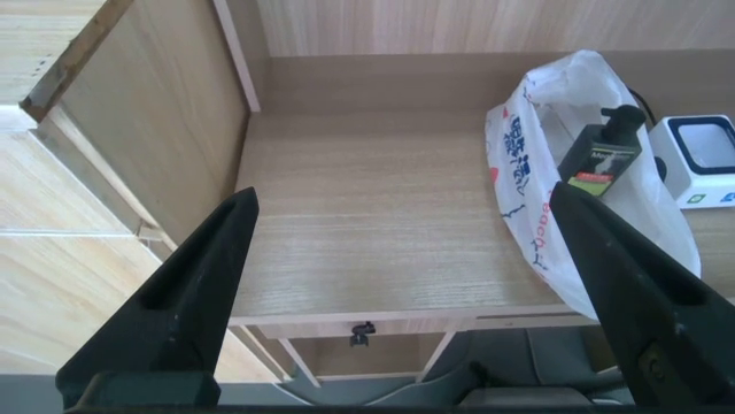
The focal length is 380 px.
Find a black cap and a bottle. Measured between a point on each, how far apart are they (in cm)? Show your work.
Black cap: pixel (626, 120), depth: about 41.3 cm
Bottle: pixel (601, 155), depth: about 44.7 cm
Offset in the image plane: about 3.5 cm
Depth offset = 44.7 - 41.3 = 3.4 cm
Total distance = sqrt(offset in the image plane^2 + depth offset^2) = sqrt(3.5^2 + 3.4^2) = 4.9 cm
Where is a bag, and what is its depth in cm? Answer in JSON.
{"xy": [534, 125], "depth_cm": 45.3}
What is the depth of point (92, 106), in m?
0.281
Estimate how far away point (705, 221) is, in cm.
49.8
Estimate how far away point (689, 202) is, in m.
0.492
